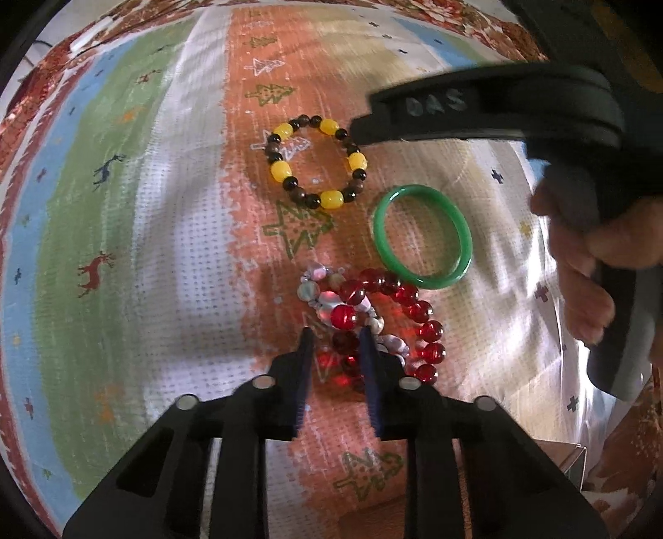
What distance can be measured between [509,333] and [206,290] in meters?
0.203

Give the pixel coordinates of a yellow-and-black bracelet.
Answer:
(317,162)

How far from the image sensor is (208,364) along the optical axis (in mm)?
112

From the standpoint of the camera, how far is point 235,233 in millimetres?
136

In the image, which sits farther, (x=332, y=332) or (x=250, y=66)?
(x=250, y=66)

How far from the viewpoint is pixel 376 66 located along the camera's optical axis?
0.216 m

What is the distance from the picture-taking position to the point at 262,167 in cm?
15.3

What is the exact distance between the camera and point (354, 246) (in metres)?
0.150

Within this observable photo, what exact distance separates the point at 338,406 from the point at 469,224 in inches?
6.07

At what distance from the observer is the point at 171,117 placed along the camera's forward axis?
0.499ft

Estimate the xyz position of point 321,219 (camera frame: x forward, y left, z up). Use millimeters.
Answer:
(151, 9, 32)

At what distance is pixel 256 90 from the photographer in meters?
0.176

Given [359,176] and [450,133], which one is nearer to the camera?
[450,133]

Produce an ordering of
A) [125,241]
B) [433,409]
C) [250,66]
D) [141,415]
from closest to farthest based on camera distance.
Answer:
[433,409] < [141,415] < [125,241] < [250,66]

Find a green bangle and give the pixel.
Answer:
(422, 236)

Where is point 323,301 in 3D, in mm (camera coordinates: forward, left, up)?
(130, 6, -14)

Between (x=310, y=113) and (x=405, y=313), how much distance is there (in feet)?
0.547

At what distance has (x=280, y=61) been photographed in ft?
0.640

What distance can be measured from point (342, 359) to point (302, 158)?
13.1cm
